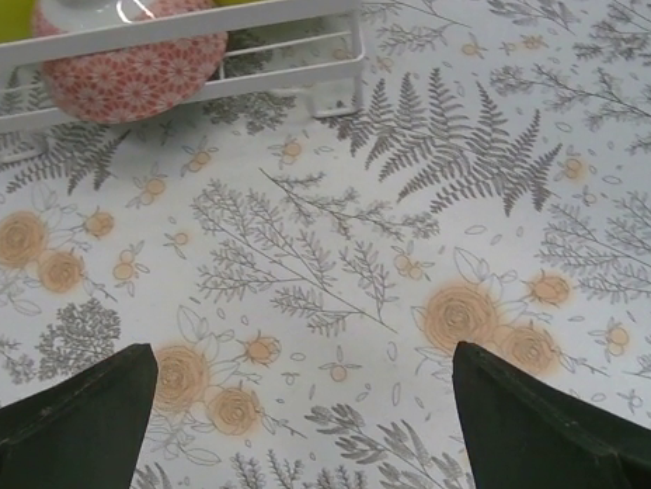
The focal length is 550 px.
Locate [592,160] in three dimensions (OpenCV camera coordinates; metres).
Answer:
(0.166, -0.052, 0.351)

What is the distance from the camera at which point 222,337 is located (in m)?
0.327

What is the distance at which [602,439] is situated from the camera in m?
0.081

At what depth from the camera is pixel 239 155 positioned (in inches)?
14.55

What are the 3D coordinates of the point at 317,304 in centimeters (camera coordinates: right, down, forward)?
(-0.5, 3.6, 33.0)

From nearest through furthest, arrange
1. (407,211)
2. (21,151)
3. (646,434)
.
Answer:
1. (646,434)
2. (407,211)
3. (21,151)

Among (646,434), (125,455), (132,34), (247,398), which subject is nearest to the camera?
(646,434)

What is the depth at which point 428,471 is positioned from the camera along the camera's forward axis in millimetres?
293

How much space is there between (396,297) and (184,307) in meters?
0.129

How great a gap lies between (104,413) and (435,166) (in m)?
0.286

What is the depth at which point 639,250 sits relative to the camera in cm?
32.8

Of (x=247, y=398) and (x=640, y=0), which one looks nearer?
(x=247, y=398)

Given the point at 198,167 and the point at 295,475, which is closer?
the point at 295,475

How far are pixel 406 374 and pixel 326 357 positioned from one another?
4.7 cm

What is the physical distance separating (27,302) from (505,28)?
36.6cm

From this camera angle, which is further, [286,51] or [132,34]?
[286,51]

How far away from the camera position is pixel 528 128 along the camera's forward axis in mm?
362

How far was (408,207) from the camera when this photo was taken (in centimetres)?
34.8

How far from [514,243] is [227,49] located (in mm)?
238

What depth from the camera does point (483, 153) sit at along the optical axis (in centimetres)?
35.8

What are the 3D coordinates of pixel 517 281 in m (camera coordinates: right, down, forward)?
(0.113, 0.022, 0.327)

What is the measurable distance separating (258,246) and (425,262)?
103mm

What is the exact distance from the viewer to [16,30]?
0.343m
